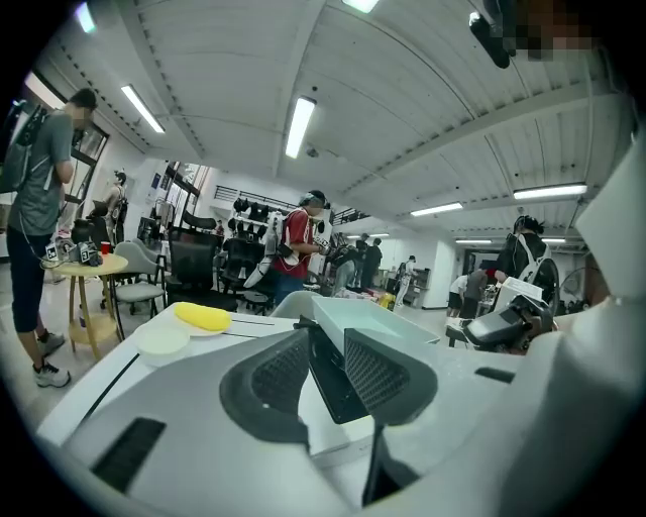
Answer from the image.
### What is the depth value of the point at (420,206)?
(A) 7.52 meters (B) 3.45 meters (C) 16.38 meters
(B)

### Estimate how far the point at (410,146) lies from the point at (242,263) in the physical scene.
(A) 2.84 meters (B) 5.03 meters
(A)

### Compared with the point at (317,179), is the point at (424,167) closer to the camera?
(A) No (B) Yes
(B)

### What's the straight distance from the point at (420,206) over to the point at (424,167)?
(A) 3.57 meters (B) 7.79 meters (C) 1.63 meters (D) 17.04 meters
(C)

### Is distance camera to the point at (410,146) smaller than 0.7 meters?
(A) Yes (B) No
(B)

